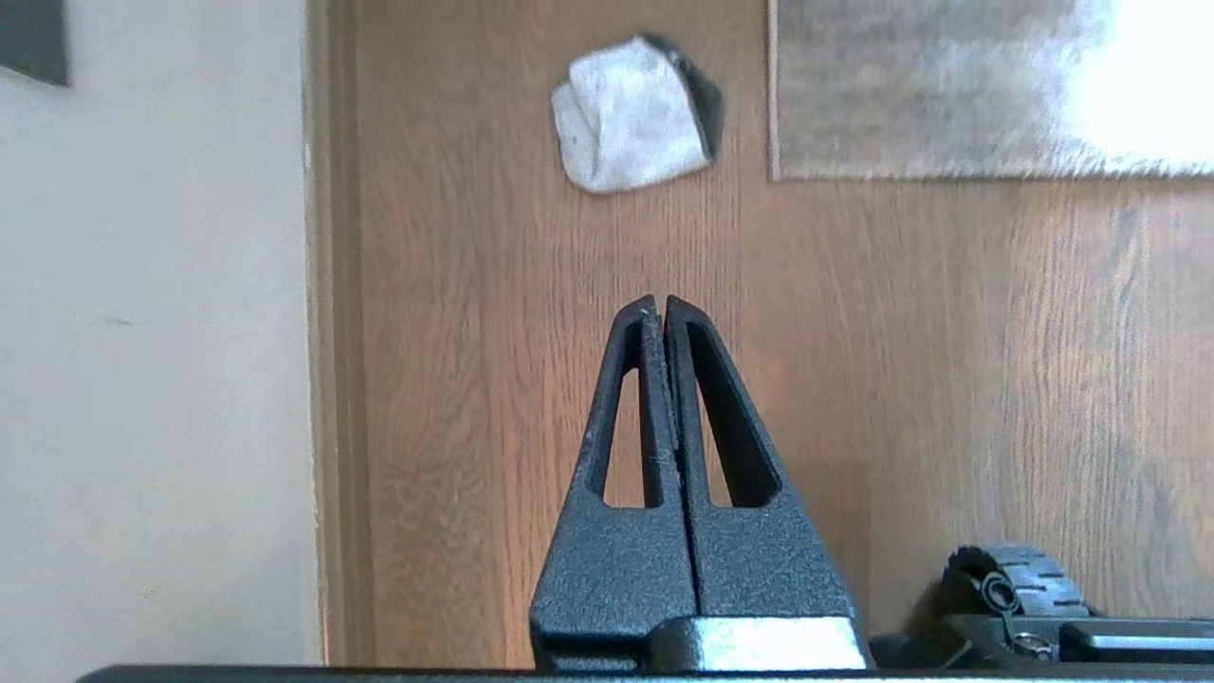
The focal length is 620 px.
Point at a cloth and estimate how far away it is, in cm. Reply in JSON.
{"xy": [630, 119], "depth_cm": 55.2}
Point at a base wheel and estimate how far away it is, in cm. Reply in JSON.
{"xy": [1015, 580], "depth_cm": 50.2}
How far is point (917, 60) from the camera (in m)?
0.576
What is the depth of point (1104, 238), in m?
0.591
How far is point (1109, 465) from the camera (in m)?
0.601
